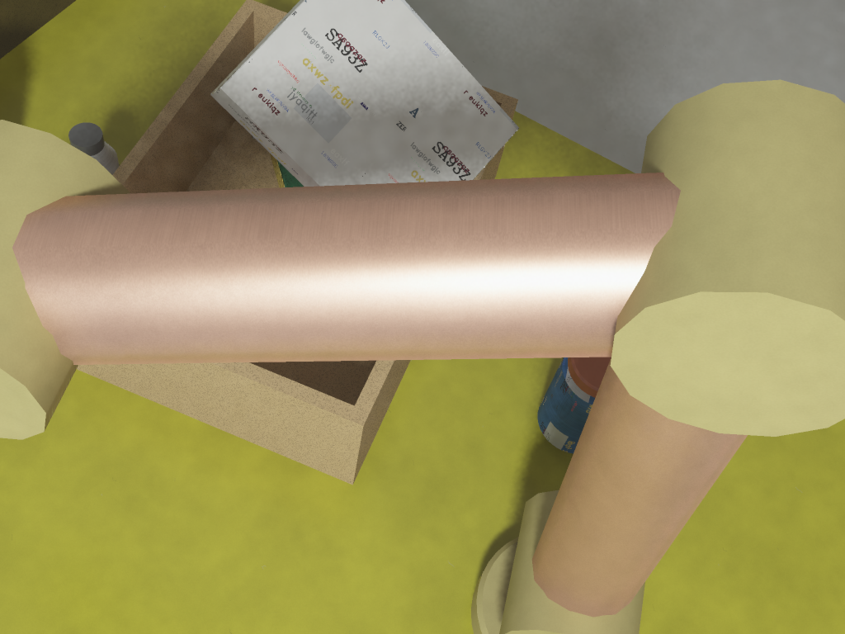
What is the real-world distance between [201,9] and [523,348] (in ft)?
2.98

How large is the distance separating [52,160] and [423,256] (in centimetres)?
18.1

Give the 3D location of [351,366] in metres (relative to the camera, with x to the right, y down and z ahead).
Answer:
(-0.068, 0.048, 0.950)

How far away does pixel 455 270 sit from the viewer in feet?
1.31

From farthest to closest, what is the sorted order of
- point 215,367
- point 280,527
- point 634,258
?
1. point 280,527
2. point 215,367
3. point 634,258

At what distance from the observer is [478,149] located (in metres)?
0.91

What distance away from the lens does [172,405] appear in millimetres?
899

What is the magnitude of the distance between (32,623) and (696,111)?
25.79 inches

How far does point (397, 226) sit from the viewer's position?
405 mm

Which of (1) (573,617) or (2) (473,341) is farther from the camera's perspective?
(1) (573,617)

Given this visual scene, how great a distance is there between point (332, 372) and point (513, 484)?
19.9 centimetres

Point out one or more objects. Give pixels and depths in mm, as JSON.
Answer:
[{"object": "box", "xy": [364, 98], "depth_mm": 866}]

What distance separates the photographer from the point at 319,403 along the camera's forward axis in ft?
2.61

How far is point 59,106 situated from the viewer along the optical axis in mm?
1078

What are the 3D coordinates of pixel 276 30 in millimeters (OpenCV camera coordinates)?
(-122, -239, 834)

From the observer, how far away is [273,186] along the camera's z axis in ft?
3.46

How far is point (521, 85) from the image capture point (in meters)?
2.19

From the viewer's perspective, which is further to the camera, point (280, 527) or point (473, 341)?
point (280, 527)
